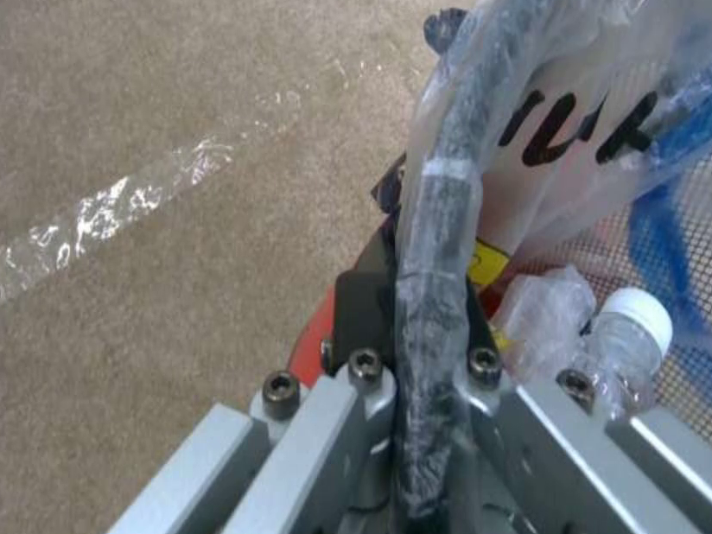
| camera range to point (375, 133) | 59.2 cm |
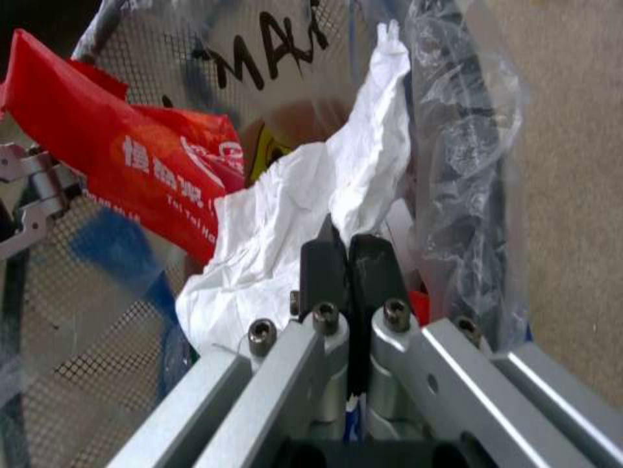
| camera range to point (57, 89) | 16.8 cm |
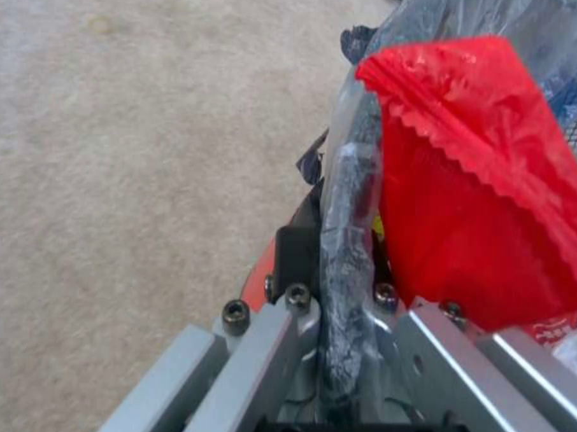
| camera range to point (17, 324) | 29.4 cm |
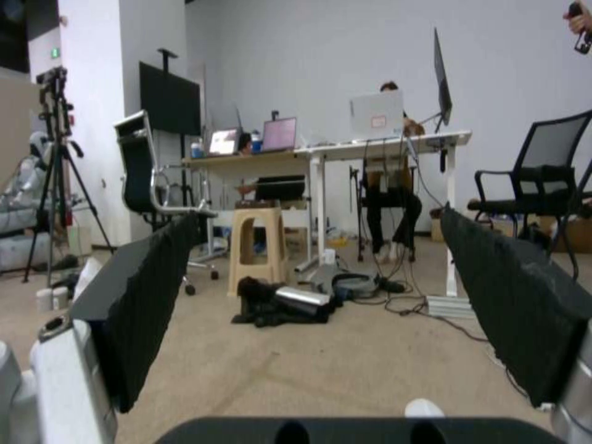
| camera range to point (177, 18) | 413.5 cm |
